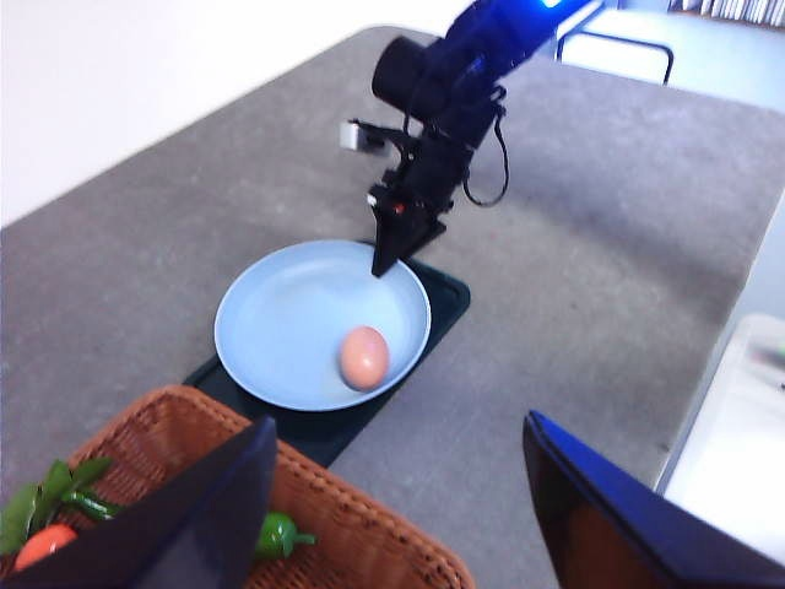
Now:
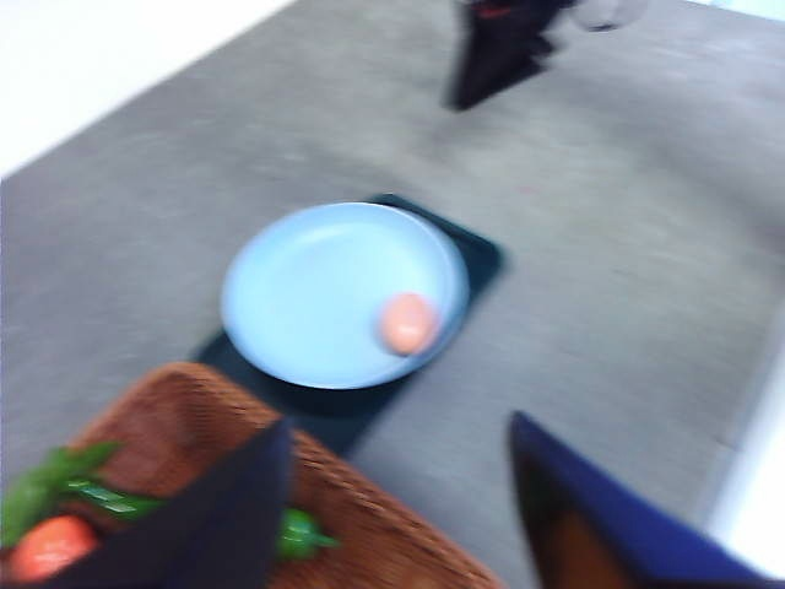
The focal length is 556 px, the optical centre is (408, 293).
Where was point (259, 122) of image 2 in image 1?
[246, 178]
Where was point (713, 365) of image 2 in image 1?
[655, 383]
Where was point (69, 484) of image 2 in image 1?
[70, 495]
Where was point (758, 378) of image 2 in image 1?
[695, 393]
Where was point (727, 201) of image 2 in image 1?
[665, 244]
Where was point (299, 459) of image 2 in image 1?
[282, 462]
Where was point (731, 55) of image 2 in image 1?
[667, 122]
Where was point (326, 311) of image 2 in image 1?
[308, 341]
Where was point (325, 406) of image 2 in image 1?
[306, 426]
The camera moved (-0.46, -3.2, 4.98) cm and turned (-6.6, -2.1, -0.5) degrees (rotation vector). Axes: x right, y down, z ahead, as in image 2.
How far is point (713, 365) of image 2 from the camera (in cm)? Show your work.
Match in image 1: (655, 383)
Lens distortion: small
With the camera's turn undone = (655, 383) rotated by (6.6, 2.1, 0.5) degrees = (676, 321)
Disparity in y = 321 − 365 = -44 px
Pixels from centre = 321 − 293 = 28 px
Depth = (focal length × move down − pixels from centre × move ahead) ÷ disparity = (556 × (-3.2) − 28 × 4.98) ÷ (-44) = (-1779.2 − 139.44) ÷ (-44) = -1918.64 ÷ (-44) = 43.6 cm
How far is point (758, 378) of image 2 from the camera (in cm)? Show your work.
Match in image 1: (695, 393)
Lens distortion: small
With the camera's turn undone = (695, 393) rotated by (6.6, 2.1, 0.5) degrees = (716, 332)
Disparity in y = 332 − 378 = -46 px
Pixels from centre = 332 − 293 = 39 px
Depth = (focal length × move down − pixels from centre × move ahead) ÷ disparity = (556 × (-3.2) − 39 × 4.98) ÷ (-46) = (-1779.2 − 194.22) ÷ (-46) = -1973.42 ÷ (-46) = 42.9 cm
